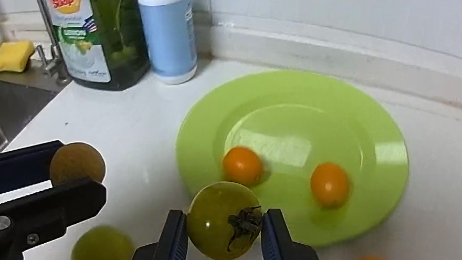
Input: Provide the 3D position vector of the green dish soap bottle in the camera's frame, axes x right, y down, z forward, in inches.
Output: -5.7, -5.4, 12.5
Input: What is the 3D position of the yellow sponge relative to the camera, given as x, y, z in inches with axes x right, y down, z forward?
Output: -15.5, -5.5, 19.6
